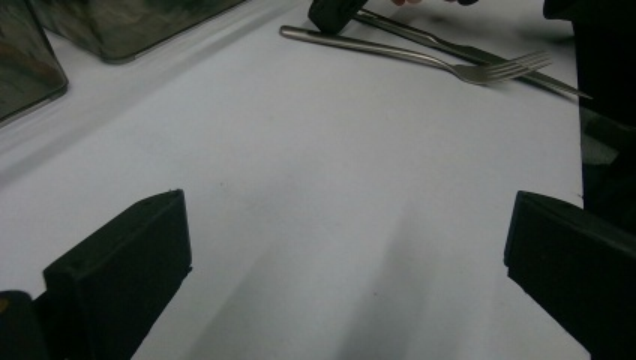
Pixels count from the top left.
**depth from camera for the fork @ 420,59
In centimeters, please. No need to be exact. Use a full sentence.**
The fork @ 420,59 lies at roughly 24 centimeters from the camera.

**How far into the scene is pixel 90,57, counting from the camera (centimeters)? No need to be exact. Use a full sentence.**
Pixel 90,57 has a depth from the camera of 19 centimeters.

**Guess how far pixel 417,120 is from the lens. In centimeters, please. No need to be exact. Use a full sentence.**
Pixel 417,120 sits 20 centimeters from the camera.

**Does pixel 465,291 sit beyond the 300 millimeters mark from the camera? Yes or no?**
no

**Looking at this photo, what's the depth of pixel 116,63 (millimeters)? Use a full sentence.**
Measured from the camera, pixel 116,63 is 187 millimeters away.

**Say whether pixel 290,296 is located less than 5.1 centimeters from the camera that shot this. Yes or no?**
no

